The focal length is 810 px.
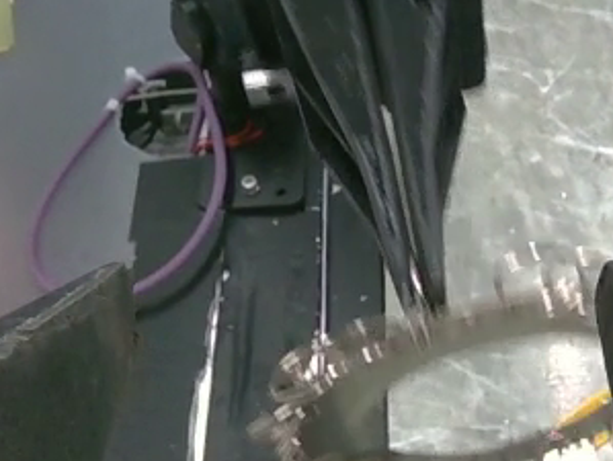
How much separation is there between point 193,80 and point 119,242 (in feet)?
0.455

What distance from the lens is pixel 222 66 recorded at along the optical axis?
50.7 cm

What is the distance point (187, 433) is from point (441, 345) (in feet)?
0.919

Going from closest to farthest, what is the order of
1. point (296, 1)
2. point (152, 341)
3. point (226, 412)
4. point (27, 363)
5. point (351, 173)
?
point (27, 363) < point (296, 1) < point (351, 173) < point (226, 412) < point (152, 341)

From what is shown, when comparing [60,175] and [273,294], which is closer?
[273,294]

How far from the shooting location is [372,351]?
207 millimetres

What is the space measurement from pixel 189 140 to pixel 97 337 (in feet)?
1.470

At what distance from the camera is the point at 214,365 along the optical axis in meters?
0.476

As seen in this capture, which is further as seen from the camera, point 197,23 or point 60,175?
point 60,175

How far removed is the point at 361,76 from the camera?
202 mm

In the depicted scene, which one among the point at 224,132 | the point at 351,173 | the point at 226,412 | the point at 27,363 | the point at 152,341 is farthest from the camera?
the point at 224,132

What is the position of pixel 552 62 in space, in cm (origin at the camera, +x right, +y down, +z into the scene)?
(18.2, -12.4, 57.5)

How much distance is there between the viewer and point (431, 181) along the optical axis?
8.03 inches

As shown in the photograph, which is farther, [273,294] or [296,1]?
[273,294]

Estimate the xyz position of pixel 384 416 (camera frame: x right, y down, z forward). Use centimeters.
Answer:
(4.3, 10.2, 44.6)

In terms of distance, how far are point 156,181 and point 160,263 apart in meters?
0.067

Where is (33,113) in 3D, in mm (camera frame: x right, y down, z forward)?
(-200, -87, 615)

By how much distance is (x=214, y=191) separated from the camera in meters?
0.536

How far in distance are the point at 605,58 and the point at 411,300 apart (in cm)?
43.4

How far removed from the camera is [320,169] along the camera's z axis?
0.547 meters

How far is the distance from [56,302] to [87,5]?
605 millimetres

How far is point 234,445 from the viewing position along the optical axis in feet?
1.472

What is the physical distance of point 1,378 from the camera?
10.5cm
